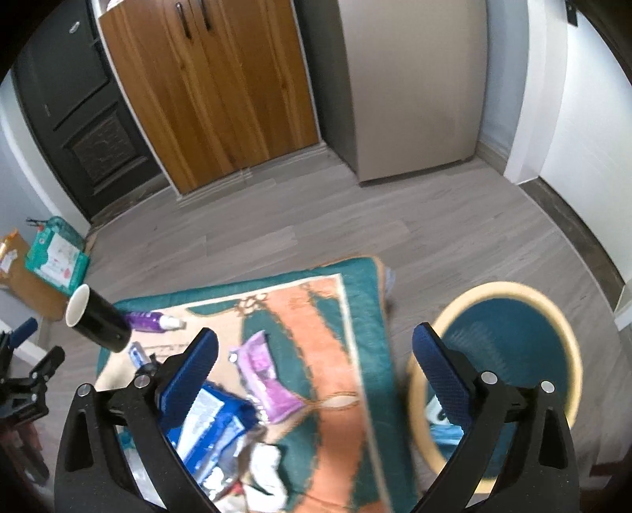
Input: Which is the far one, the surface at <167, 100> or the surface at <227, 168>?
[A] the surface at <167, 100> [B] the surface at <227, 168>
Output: [B] the surface at <227, 168>
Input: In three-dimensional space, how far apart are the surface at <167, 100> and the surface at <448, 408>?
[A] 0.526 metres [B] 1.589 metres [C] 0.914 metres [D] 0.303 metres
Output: [C] 0.914 metres
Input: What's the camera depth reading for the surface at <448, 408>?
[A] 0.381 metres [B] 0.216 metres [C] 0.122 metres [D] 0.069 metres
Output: [D] 0.069 metres
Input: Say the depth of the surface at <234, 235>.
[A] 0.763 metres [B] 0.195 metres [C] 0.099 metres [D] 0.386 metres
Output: [A] 0.763 metres
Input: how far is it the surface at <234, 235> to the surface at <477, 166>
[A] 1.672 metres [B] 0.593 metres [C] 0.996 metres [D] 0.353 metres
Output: [C] 0.996 metres
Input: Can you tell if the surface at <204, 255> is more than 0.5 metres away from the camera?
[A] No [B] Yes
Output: [B] Yes
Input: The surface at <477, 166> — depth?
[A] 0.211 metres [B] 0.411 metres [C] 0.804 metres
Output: [C] 0.804 metres
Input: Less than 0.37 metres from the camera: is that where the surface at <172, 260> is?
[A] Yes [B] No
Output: [B] No
